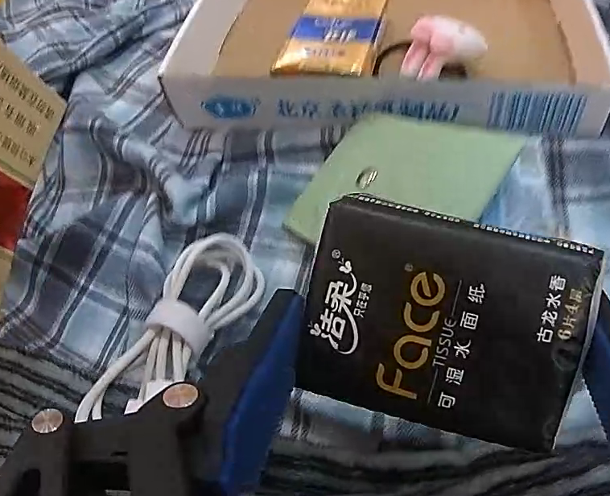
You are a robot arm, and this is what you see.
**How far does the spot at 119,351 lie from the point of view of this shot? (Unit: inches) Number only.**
8.2

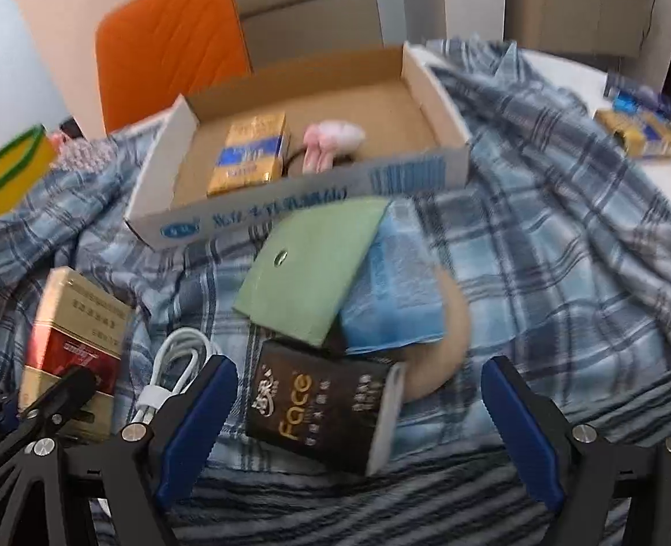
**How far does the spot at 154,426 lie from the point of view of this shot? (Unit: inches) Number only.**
2.9

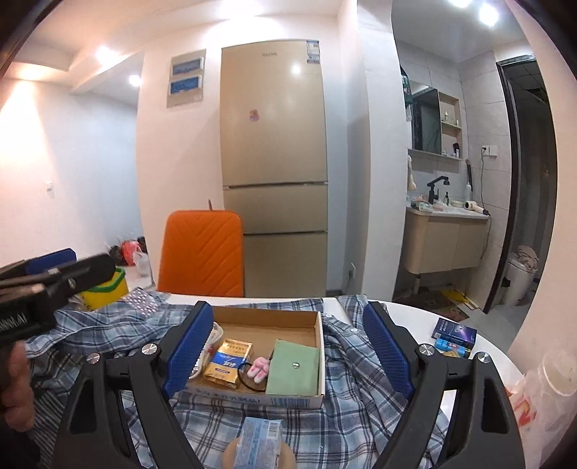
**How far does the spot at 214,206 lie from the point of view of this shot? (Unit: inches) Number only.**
61.6

